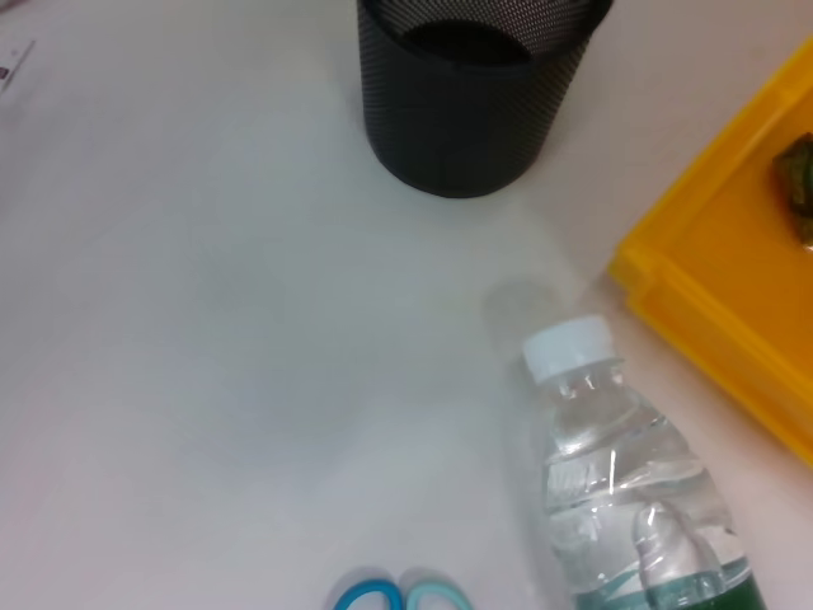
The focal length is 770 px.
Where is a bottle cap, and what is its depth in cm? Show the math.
Pixel: (577, 343)
Edges: (526, 362), (611, 333)
Size in the image = √((611 - 526)² + (362 - 333)²) = 90 px
True size ≈ 3.2 cm
Distance from the camera = focal length × true size / size in the image = 770 × 3.2 / 90 = 27.4 cm
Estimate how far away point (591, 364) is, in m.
0.269
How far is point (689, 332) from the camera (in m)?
0.278
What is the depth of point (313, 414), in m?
0.301
